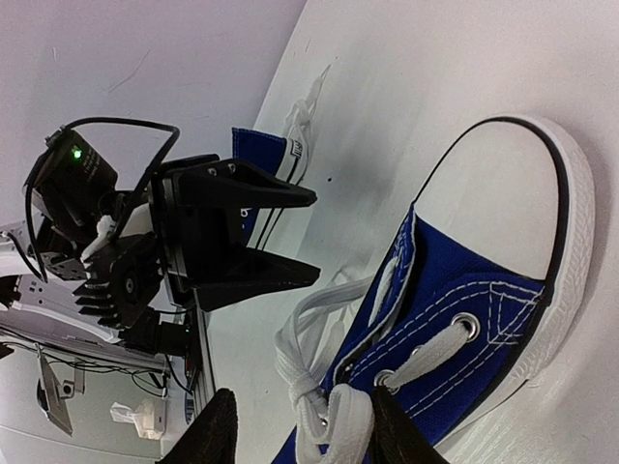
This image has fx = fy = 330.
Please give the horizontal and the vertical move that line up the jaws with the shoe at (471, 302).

right: 4.8 cm / up: 3.0 cm

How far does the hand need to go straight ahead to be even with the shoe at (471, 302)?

0.9 cm

